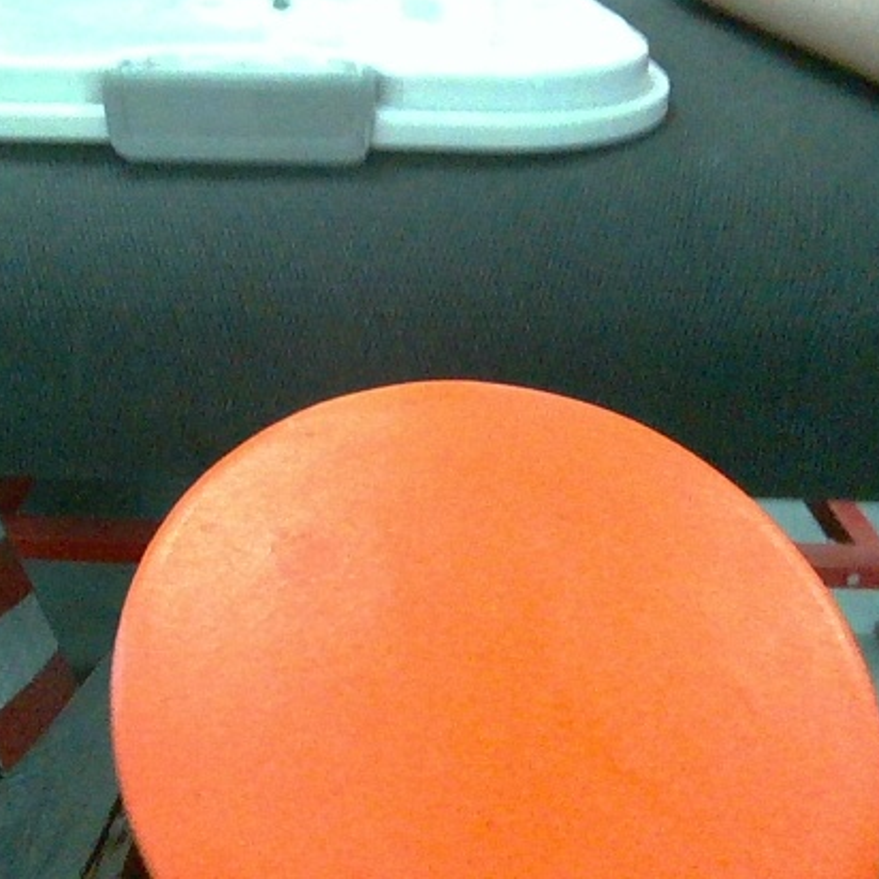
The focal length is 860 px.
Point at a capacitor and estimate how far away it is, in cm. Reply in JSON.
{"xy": [498, 647], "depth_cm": 6.0}
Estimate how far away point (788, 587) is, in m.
0.064
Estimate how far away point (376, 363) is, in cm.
19.3
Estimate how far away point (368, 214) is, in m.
0.203
